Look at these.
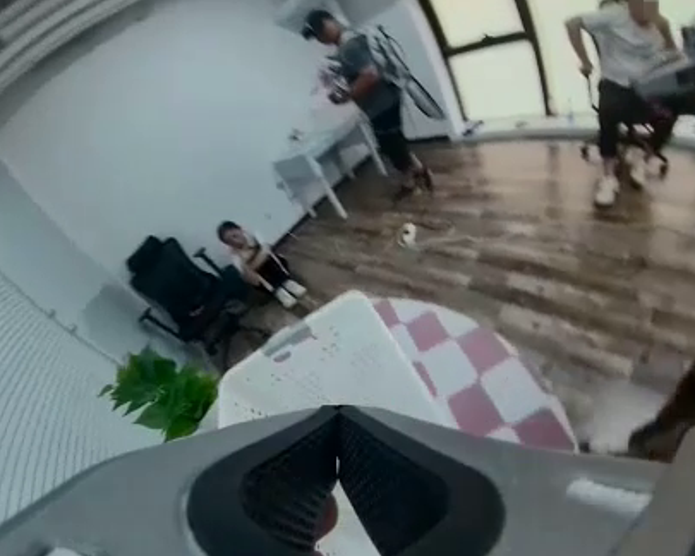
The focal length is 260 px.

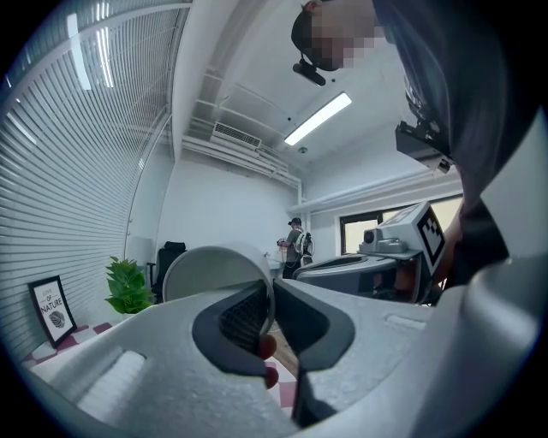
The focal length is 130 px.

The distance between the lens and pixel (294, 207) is 10.5 ft.
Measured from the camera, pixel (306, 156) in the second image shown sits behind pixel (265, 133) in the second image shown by 1.7 ft.
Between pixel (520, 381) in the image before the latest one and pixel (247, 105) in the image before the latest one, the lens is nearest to pixel (520, 381) in the image before the latest one.
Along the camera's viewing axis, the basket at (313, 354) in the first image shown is 1.2 ft out.
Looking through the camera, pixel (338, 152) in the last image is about 9.0 ft away.
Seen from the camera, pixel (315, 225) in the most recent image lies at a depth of 10.4 ft.
